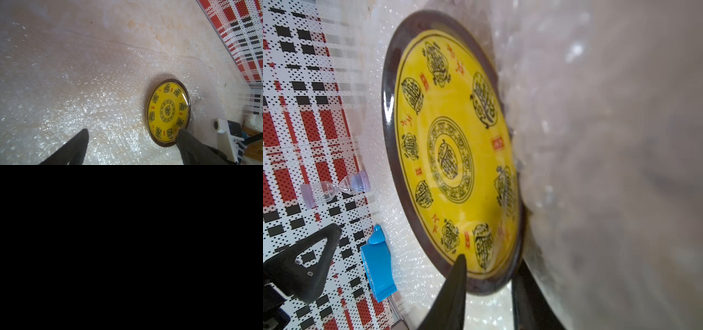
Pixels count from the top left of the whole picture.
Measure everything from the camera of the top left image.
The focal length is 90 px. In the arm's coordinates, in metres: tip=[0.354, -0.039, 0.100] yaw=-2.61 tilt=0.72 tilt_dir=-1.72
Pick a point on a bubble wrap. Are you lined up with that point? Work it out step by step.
Bubble wrap: at (85, 99)
Going straight down, the gripper lands at: (109, 113)
Offset right in the picture ~ -0.042 m
Offset up in the picture ~ 0.026 m
Picture right, in the arm's axes = (cos(yaw), sin(yaw)) = (cos(-2.61), sin(-2.61)) = (-0.862, -0.507)
Picture up, in the arm's axes = (-sin(yaw), cos(yaw)) = (0.507, -0.862)
Move = offset right * picture right + offset up * picture up = -0.042 * (-0.862, -0.507) + 0.026 * (0.507, -0.862) = (0.049, -0.001) m
New position = tip + move = (0.354, -0.039) + (0.049, -0.001) = (0.403, -0.040) m
Length of the move = sqrt(0.049**2 + (-0.001)**2) = 0.049 m
Lined up (within 0.02 m)? 0.049 >= 0.02, so no
